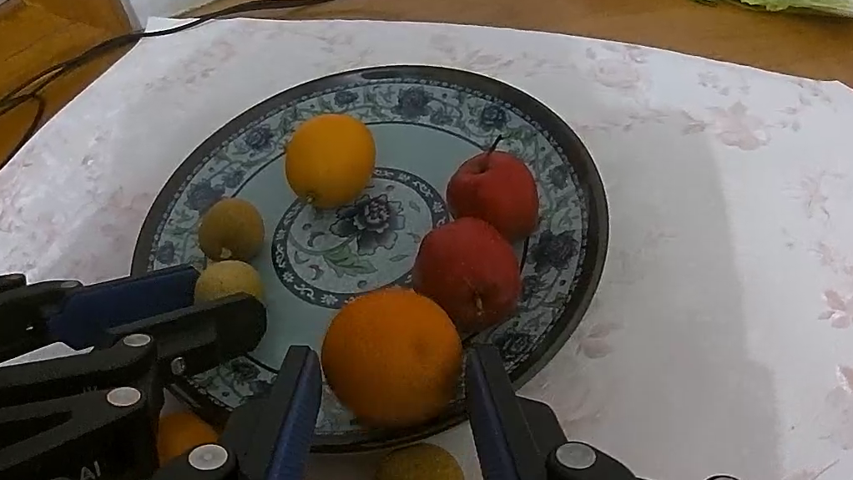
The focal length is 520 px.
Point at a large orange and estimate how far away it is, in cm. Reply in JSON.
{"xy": [392, 346], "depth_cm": 11.0}
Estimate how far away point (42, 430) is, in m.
0.074
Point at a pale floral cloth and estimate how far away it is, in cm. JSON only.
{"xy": [800, 320], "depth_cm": 13.3}
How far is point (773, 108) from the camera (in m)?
0.202
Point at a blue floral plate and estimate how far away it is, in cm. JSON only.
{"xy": [429, 117], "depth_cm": 22.5}
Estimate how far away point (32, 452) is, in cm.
6.5
